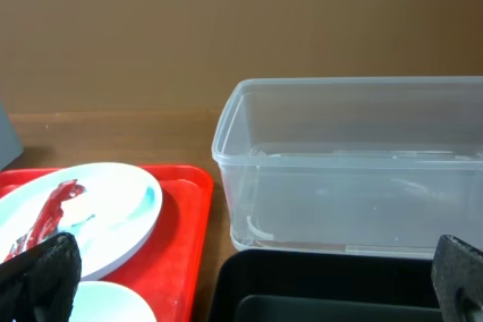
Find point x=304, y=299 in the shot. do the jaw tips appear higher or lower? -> Higher.
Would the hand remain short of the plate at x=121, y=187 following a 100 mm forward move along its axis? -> Yes.
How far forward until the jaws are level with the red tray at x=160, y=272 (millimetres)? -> 164
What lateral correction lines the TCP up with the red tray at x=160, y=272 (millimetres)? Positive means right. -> -85
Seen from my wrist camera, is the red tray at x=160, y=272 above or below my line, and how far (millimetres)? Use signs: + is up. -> -187
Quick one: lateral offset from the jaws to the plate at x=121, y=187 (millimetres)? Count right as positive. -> -154
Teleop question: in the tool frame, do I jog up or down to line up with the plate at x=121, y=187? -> down
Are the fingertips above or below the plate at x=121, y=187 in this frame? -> Below.
